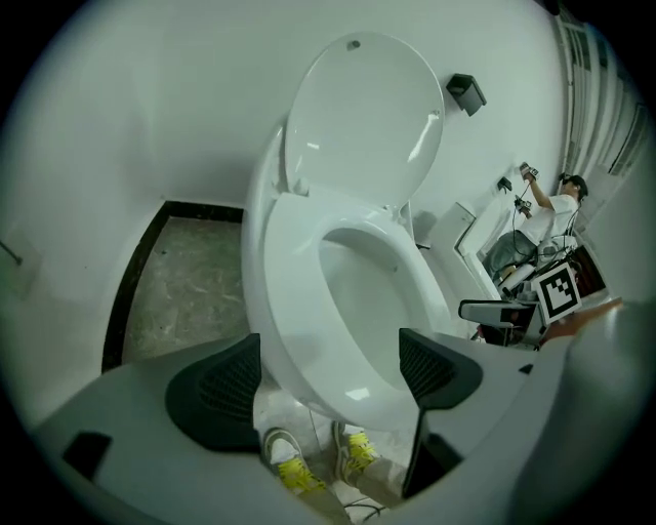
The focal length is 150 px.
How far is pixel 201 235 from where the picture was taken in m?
0.575

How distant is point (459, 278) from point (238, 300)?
1.097 m

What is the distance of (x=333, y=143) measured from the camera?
25.5cm

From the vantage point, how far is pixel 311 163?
267 millimetres

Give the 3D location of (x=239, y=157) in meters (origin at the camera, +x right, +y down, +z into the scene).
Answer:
(-0.345, -0.397, 0.474)

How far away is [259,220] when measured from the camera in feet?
0.660

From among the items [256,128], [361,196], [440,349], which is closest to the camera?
[440,349]

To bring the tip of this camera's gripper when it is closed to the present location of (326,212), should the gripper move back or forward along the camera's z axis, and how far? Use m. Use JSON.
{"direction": "forward", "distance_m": 0.165}

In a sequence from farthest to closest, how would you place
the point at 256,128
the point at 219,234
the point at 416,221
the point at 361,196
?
1. the point at 416,221
2. the point at 219,234
3. the point at 256,128
4. the point at 361,196

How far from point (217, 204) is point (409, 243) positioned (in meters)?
0.778

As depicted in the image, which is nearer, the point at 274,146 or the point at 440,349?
the point at 440,349

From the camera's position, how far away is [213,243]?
23.06 inches

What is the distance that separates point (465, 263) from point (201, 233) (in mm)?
1378

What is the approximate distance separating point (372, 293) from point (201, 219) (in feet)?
2.700

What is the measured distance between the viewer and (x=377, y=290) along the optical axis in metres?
0.396

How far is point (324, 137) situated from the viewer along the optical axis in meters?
0.243

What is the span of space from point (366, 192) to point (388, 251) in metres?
0.161

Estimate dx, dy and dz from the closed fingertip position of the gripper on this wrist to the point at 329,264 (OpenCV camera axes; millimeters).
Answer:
(-10, -48, 270)

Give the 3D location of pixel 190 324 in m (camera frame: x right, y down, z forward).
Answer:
(-0.448, 0.201, 0.377)

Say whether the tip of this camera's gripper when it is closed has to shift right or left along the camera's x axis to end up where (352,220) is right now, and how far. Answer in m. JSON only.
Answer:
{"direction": "right", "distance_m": 0.036}

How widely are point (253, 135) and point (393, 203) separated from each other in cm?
53.1

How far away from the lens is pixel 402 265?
386mm

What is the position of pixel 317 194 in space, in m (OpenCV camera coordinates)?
(-0.026, -0.131, 0.286)

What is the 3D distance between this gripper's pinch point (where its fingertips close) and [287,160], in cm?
28.5

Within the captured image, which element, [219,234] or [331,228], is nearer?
[331,228]

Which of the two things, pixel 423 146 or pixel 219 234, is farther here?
pixel 219 234

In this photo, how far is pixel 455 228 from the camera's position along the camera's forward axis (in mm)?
776
